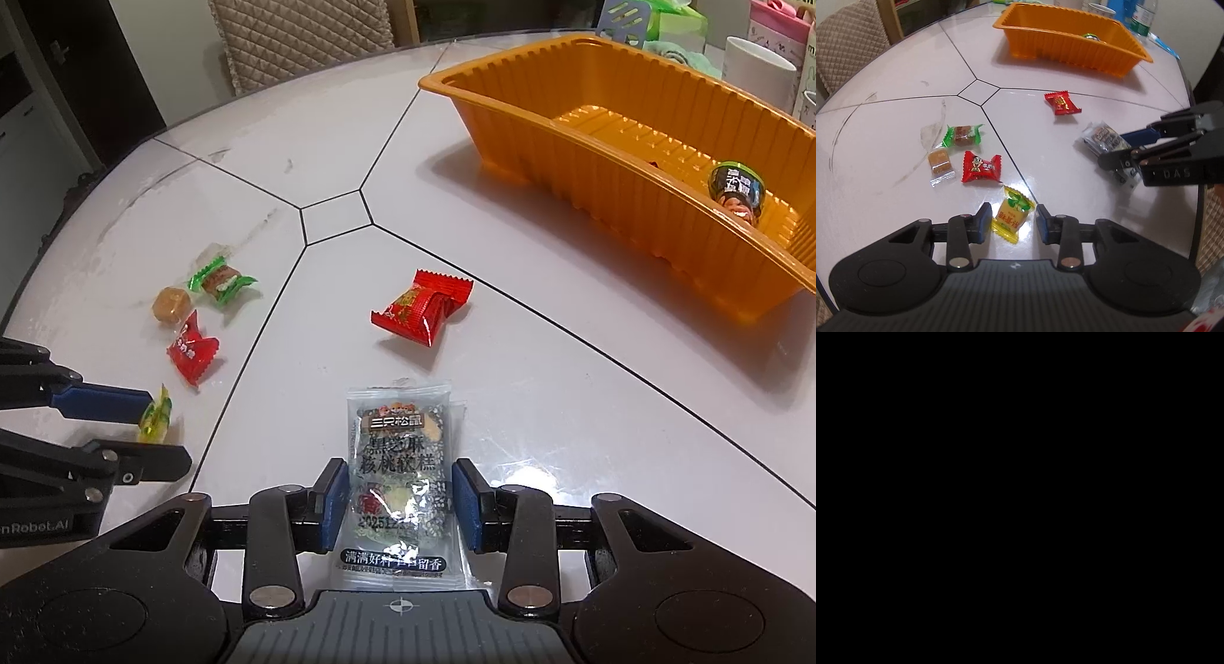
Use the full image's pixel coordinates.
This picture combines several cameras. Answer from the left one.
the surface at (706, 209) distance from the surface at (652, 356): 0.076 meters
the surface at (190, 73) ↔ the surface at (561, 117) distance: 1.278 meters
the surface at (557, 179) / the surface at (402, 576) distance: 0.232 meters
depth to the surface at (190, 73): 1.090 meters
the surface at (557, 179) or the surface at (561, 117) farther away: the surface at (561, 117)
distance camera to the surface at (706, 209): 0.154 meters
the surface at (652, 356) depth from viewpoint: 0.191 meters
